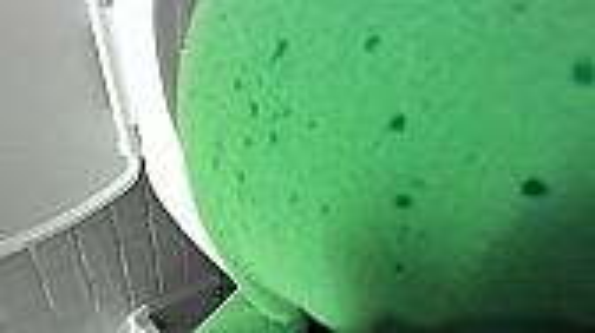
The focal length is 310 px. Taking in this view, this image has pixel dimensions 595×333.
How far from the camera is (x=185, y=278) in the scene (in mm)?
962

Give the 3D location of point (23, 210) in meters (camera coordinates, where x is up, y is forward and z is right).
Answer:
(-0.048, 0.352, -0.305)

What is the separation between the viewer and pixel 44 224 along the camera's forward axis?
360 millimetres

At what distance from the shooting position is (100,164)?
0.383m

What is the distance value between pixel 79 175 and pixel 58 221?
0.192ft

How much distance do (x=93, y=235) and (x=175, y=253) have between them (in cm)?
24.0

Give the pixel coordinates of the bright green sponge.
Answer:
(380, 161)

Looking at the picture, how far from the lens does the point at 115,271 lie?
30.74 inches

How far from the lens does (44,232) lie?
0.358m

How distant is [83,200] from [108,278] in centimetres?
50.5

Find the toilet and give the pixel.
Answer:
(154, 150)

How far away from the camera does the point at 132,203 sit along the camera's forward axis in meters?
0.753

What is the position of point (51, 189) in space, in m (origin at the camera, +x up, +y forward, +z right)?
(-0.024, 0.364, -0.281)

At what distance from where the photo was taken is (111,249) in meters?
0.754

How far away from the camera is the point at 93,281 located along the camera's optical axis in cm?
75.0

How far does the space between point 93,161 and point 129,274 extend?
0.551 m
